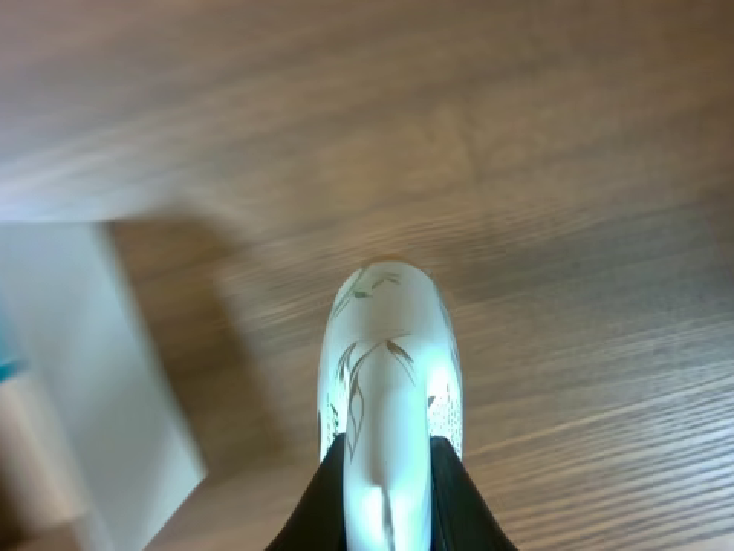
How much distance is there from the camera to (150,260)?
33.8cm

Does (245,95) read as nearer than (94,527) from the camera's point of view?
No

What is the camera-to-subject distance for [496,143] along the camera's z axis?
1.007ft

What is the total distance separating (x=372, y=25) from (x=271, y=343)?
213 millimetres

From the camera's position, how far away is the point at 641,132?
297 millimetres

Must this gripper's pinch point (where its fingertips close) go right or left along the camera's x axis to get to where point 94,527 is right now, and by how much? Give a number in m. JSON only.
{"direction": "left", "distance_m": 0.143}

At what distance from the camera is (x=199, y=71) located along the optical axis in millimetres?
322

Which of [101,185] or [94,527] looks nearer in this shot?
[94,527]

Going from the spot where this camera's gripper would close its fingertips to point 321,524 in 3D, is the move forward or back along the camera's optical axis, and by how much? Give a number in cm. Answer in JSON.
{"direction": "back", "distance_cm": 3.4}

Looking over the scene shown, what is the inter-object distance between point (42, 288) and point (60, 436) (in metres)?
0.079

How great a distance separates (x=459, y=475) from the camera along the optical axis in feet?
0.241

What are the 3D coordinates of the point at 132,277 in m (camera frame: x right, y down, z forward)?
(-0.155, 0.001, 0.341)

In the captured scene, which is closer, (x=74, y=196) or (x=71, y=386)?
(x=71, y=386)

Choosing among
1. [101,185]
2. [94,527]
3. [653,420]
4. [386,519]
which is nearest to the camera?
[386,519]

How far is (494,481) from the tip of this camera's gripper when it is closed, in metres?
0.269

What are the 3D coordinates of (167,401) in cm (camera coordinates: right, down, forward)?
(-13.4, 8.5, 34.6)

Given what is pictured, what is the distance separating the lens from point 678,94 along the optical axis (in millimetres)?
292

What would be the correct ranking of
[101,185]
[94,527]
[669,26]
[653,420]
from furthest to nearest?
[101,185] → [653,420] → [669,26] → [94,527]

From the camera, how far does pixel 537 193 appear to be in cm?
30.7

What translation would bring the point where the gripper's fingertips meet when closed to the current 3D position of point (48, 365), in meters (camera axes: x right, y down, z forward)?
(-0.167, 0.011, 0.167)

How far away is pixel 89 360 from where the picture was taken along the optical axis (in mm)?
291

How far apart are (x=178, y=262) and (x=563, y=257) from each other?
25.1 centimetres

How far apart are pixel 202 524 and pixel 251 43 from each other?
12.77 inches

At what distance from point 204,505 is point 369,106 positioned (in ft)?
0.960

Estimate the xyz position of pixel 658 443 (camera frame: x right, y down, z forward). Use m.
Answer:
(0.194, 0.112, 0.315)

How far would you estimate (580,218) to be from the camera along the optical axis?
306 mm

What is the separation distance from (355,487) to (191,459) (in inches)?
12.43
